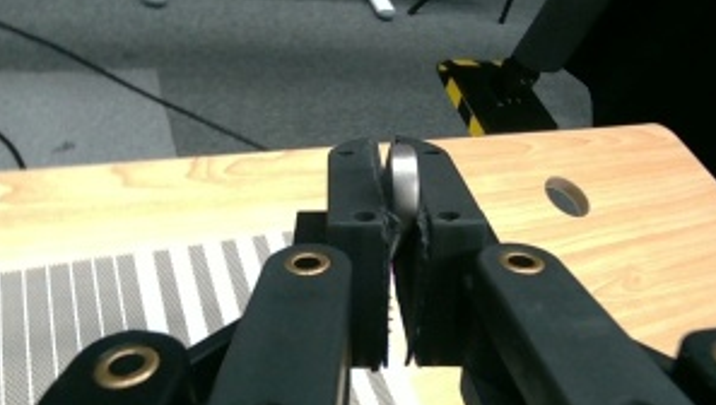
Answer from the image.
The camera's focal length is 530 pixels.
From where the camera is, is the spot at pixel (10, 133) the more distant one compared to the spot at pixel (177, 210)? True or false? True.
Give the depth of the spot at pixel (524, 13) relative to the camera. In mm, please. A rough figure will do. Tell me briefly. 2228 millimetres.
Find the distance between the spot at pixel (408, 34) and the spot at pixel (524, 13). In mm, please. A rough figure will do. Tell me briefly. approx 695 millimetres
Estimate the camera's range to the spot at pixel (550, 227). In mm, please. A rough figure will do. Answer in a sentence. I'd say 486 millimetres.
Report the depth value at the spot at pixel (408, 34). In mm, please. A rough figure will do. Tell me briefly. Close to 1834 millimetres.
